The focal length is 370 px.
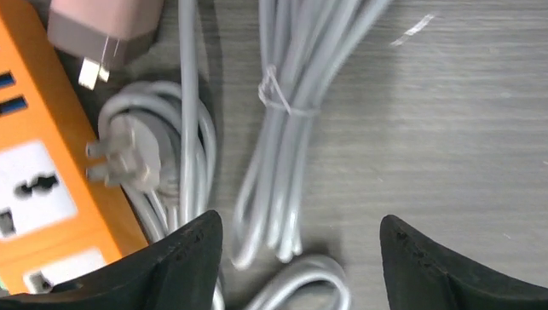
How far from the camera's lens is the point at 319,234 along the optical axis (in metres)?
0.227

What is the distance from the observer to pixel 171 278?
0.310 ft

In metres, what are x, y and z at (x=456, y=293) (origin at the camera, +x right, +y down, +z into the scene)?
(0.036, 0.028, 0.069)

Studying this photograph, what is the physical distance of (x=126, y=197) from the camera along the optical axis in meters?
0.188

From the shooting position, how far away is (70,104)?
17.1 centimetres

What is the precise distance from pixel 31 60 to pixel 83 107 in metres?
0.039

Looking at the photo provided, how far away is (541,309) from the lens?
4.3cm

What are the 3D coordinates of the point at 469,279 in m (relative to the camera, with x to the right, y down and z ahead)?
(0.042, 0.027, 0.074)

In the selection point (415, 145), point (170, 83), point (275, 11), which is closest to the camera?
point (275, 11)

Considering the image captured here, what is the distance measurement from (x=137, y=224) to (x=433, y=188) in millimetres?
163

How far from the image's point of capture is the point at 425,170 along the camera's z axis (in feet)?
0.665

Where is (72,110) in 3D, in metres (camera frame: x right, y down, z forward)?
(-0.088, -0.020, 0.171)

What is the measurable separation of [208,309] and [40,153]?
0.301 ft

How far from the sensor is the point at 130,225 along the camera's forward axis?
7.09 inches

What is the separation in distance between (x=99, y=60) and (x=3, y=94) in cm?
4.1

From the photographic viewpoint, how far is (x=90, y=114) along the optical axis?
0.191 m

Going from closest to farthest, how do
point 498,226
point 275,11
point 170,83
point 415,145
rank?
point 275,11, point 170,83, point 415,145, point 498,226

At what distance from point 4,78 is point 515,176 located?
252 mm

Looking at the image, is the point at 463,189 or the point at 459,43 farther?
the point at 463,189

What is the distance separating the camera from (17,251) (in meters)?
0.159

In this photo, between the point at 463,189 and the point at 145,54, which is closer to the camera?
the point at 145,54

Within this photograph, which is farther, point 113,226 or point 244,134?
point 244,134

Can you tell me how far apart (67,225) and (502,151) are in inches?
8.59
